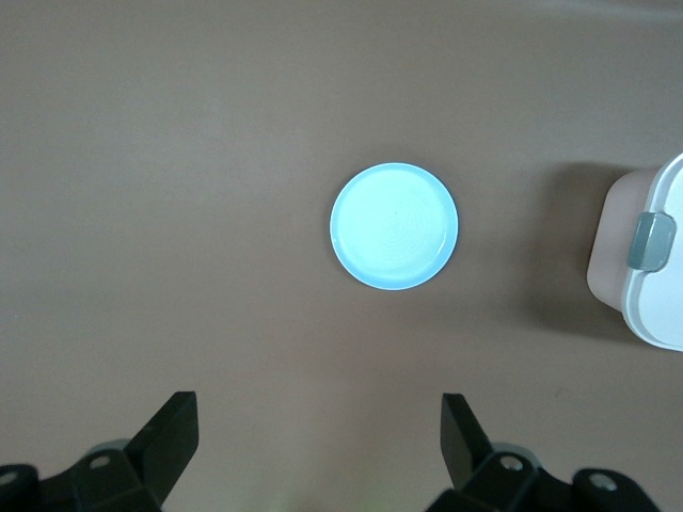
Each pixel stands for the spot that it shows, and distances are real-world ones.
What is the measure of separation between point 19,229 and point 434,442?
29.35 inches

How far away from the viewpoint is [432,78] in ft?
1.927

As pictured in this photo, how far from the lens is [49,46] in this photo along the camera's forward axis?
1.971 feet

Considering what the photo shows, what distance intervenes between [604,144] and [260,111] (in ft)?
1.642

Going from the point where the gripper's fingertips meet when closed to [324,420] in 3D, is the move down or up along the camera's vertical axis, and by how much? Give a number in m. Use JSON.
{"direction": "down", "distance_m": 0.200}

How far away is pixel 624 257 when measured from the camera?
50.3 cm

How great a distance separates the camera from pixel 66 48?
600 mm

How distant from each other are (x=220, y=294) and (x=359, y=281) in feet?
0.718

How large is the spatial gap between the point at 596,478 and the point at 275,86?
607 mm

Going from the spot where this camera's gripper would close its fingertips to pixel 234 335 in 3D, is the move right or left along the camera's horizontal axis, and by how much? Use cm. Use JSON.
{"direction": "left", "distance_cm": 16.6}

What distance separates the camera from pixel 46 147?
624 mm

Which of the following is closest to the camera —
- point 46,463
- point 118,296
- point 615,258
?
point 615,258

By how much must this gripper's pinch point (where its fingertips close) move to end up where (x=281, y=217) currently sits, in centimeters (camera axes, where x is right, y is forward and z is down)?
(-8.6, 46.2, -12.8)

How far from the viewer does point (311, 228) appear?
628mm

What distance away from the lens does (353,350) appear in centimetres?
65.5

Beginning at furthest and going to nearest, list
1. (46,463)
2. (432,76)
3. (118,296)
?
(46,463), (118,296), (432,76)

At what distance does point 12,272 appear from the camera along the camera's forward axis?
0.657 m

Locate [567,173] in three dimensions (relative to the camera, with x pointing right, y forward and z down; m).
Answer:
(0.325, 0.600, -0.128)

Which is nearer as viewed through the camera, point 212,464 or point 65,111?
point 65,111

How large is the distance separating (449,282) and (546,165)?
0.722ft

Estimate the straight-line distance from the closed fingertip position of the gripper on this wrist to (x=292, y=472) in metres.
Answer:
0.610

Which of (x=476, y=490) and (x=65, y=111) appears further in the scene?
(x=65, y=111)

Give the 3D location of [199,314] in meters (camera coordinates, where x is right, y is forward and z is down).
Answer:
(-0.232, 0.656, 0.085)

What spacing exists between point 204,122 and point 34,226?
320 mm

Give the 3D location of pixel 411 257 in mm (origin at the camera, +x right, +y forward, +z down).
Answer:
(100, 624, -4)

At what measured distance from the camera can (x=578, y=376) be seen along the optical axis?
647 millimetres

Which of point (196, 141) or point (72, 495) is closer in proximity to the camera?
point (72, 495)
